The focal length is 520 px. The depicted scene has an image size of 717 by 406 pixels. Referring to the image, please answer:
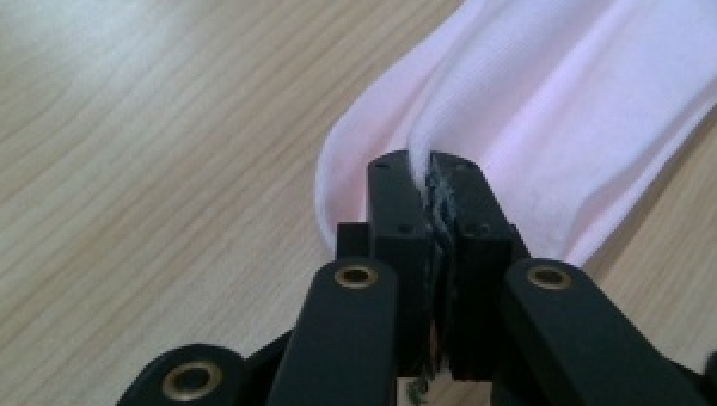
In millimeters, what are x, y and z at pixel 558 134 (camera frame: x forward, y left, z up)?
(117, -46, 16)

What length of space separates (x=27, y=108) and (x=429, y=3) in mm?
126

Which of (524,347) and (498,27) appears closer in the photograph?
(524,347)

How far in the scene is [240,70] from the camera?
15.4cm

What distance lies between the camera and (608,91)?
122 mm

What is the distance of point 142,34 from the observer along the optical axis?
0.165 metres

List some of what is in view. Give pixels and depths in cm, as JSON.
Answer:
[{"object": "sock", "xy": [627, 46], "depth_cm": 13.1}]

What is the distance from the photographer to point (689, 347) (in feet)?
0.350

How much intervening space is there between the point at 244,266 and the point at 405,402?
49mm

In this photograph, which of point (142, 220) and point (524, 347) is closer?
point (524, 347)

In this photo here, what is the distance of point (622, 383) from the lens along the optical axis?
5.3 centimetres

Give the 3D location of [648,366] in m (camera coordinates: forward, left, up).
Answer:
(0.055, -0.031, -0.017)

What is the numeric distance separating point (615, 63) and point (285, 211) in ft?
0.298

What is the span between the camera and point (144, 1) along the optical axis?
0.173 meters

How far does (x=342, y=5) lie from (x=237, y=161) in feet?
0.210

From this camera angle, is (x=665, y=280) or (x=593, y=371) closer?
(x=593, y=371)

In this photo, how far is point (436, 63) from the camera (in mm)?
131

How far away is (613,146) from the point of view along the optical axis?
0.369ft
